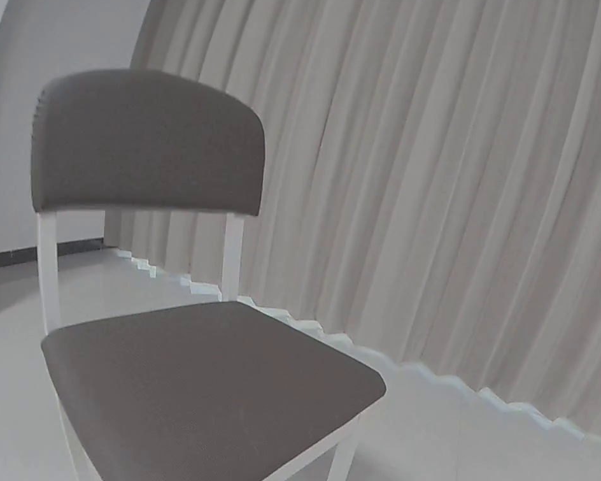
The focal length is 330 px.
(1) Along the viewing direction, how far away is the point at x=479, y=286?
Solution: 1265 mm, roughly.
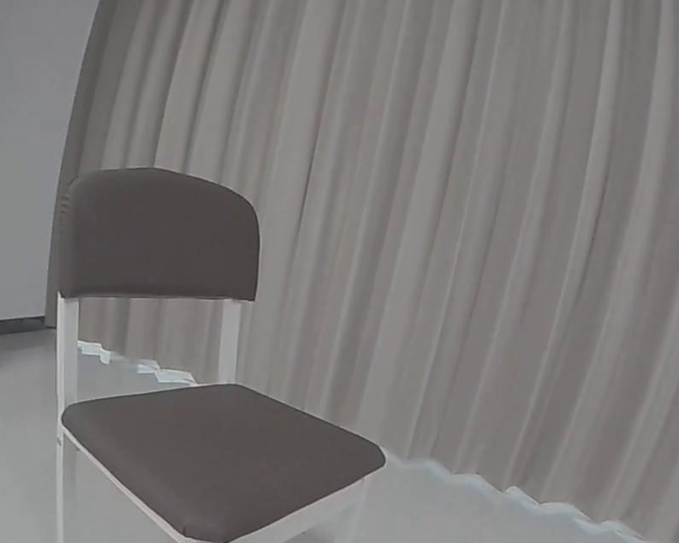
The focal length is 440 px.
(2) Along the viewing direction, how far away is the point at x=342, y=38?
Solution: 1887 mm, roughly.
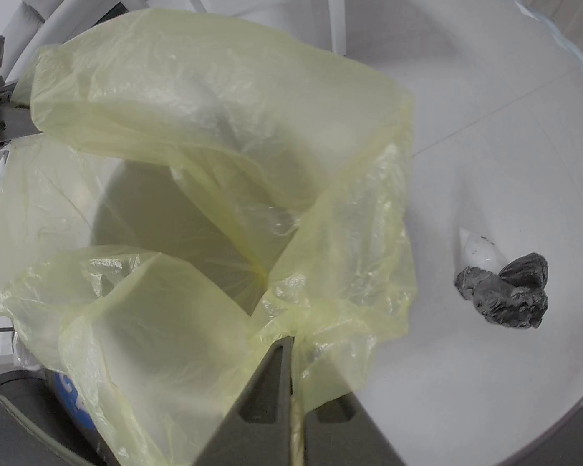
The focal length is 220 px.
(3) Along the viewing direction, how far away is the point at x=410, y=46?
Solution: 370 mm, roughly.
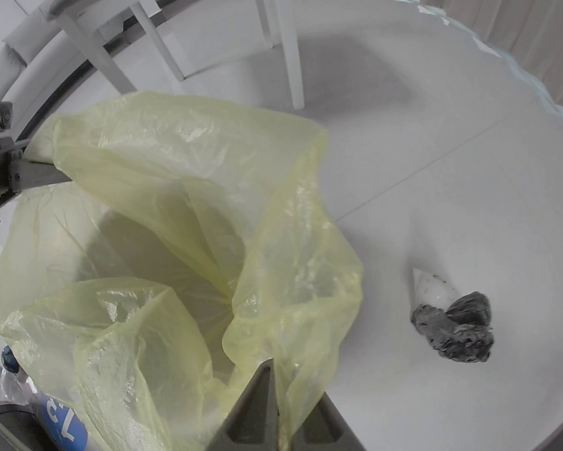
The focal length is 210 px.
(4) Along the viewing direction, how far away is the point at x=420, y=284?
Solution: 303 mm, roughly.
